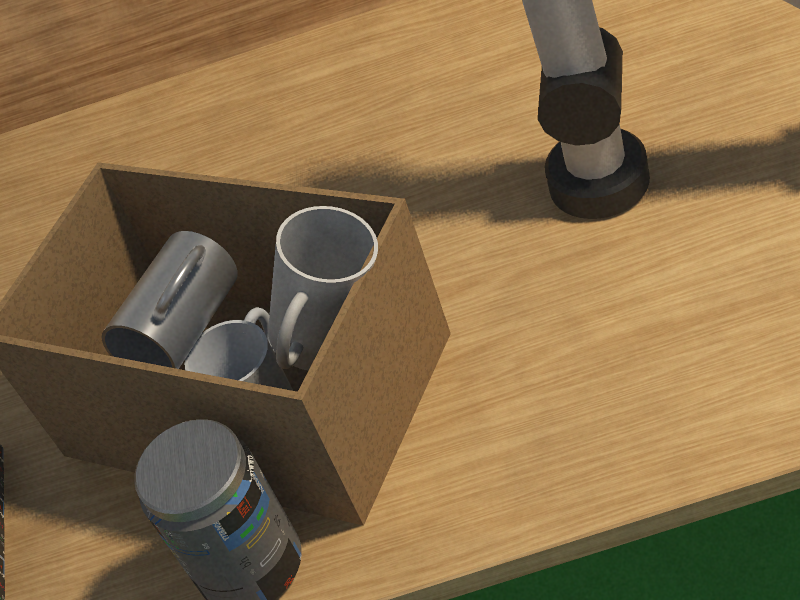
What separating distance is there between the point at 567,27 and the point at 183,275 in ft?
1.205

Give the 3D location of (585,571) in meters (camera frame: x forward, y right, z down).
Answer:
(1.714, 0.231, 0.339)

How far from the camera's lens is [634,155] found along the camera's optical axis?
124.5cm

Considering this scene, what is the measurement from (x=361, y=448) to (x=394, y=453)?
65 mm

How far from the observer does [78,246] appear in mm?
1190

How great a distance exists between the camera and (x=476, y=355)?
1.183 m

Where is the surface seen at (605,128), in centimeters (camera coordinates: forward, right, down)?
(117.4, 17.6, -14.7)

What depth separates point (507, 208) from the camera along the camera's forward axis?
4.231ft

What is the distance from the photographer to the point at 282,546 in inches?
41.29

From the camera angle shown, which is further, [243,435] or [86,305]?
[86,305]

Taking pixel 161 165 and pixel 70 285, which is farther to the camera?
pixel 161 165

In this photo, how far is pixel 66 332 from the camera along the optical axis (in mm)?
1191

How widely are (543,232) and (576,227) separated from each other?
3.0 centimetres

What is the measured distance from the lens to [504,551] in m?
1.051

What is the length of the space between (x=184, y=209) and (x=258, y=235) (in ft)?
0.233

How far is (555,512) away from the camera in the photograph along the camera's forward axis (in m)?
1.063
